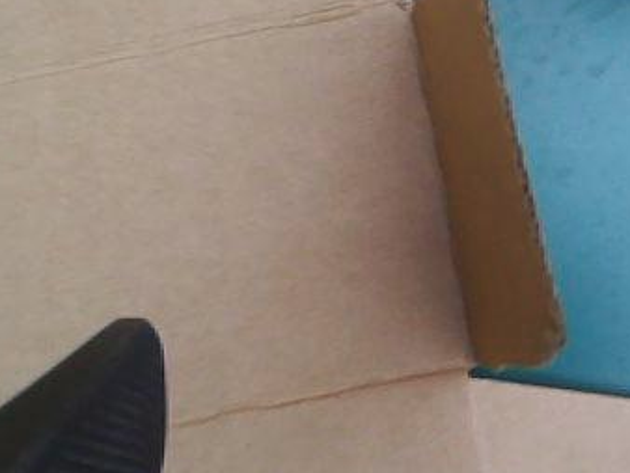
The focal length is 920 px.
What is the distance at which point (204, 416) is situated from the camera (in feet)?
0.83

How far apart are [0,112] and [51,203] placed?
0.097 feet

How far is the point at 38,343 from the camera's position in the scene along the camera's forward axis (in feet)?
0.85

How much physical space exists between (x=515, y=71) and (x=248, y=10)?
7.6cm

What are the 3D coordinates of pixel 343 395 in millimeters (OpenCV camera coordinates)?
(8, 41, 247)

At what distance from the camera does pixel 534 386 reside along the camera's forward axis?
0.783ft

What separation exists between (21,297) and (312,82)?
9.7 cm

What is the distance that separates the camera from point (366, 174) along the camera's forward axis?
24.7 centimetres

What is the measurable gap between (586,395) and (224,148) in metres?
0.12

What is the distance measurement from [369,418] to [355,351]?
17 mm

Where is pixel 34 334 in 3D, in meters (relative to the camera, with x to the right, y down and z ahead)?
(-0.074, 0.026, 0.260)

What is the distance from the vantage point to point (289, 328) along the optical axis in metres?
0.25

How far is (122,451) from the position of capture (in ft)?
0.36

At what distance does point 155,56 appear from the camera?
0.845 ft

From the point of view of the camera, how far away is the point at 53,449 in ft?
0.30

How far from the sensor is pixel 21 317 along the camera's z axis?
0.26 m

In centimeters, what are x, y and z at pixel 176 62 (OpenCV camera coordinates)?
(-3.8, -4.8, 25.7)

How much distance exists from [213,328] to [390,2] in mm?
100
